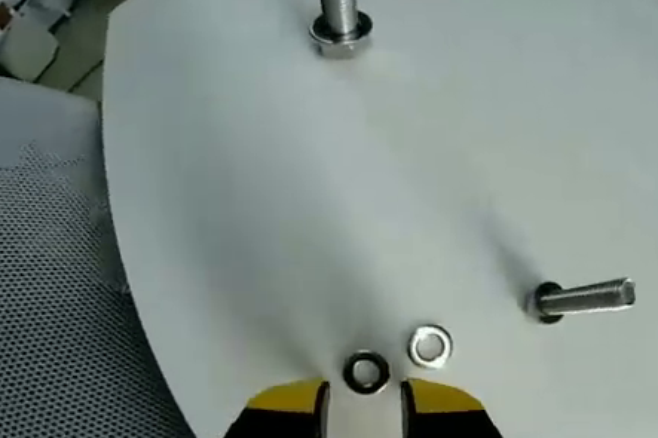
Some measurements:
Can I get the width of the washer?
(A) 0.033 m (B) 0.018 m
(B)
